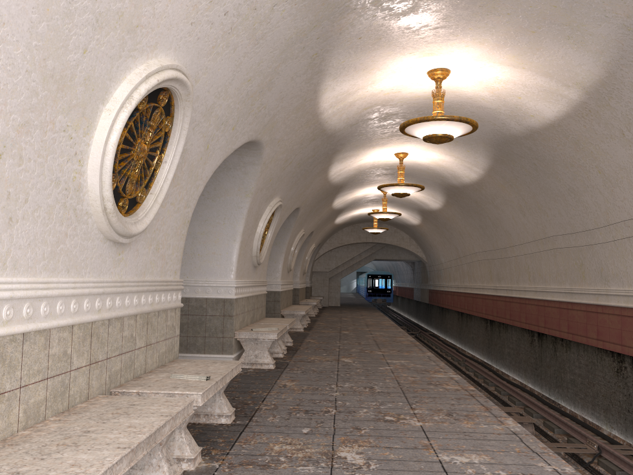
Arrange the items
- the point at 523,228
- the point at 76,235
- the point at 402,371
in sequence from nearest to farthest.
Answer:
the point at 76,235, the point at 402,371, the point at 523,228

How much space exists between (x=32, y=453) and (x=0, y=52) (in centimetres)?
163

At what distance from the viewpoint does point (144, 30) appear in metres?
3.21

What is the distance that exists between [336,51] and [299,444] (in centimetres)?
389

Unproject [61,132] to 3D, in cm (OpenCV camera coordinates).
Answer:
(-127, -52, 287)

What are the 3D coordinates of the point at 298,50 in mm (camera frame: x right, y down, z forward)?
(-174, -1761, 5413)

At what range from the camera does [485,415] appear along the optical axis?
18.0ft

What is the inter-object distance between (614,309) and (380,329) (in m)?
7.43

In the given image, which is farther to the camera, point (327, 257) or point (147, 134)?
point (327, 257)

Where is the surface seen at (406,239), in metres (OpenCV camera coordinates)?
(4.18, 0.07, 26.50)

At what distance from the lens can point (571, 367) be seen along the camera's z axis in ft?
34.0

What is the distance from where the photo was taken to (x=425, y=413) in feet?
18.0

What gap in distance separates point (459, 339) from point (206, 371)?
667 inches

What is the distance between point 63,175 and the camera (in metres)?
2.98

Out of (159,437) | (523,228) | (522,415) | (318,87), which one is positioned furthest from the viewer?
(523,228)

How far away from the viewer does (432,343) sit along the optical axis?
21035 mm

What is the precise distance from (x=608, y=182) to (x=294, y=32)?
17.2ft

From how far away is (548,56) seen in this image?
6451mm

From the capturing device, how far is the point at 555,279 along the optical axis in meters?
10.9

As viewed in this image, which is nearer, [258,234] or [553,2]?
[553,2]

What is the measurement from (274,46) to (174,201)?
1.58 metres

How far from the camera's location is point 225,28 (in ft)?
13.3

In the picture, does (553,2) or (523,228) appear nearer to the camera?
(553,2)
